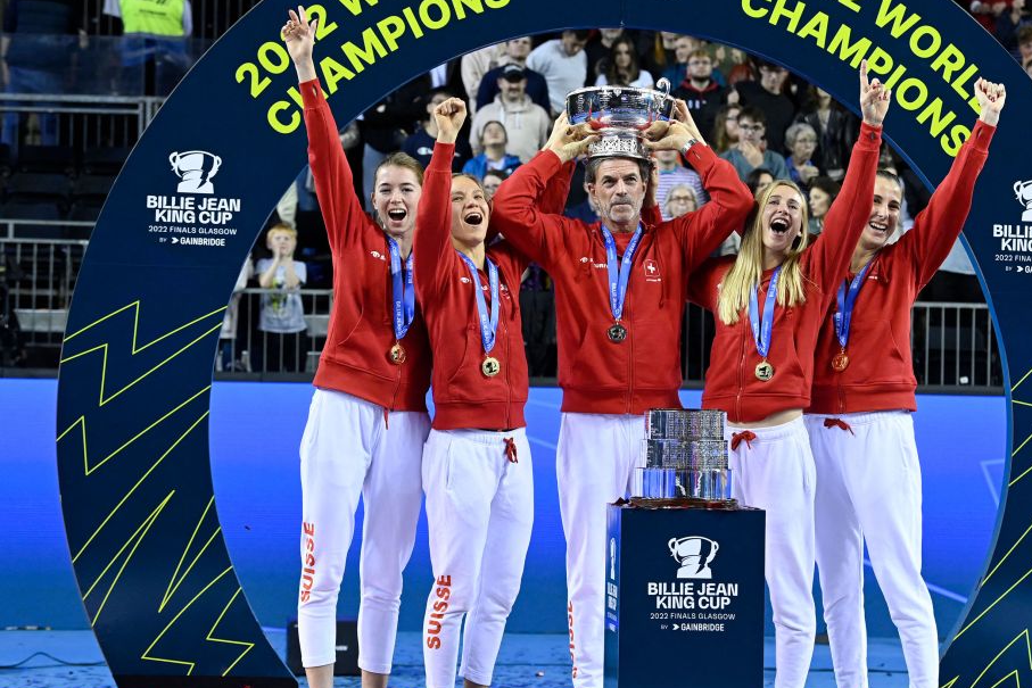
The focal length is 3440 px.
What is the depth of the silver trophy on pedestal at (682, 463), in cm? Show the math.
Endpoints: (635, 473), (732, 473)
True span ≈ 30.1 cm
Apparent span = 732 - 635 = 97 px
Distance = focal length * true span / apparent span = 3440 * 30.1 / 97 = 1067.5 cm
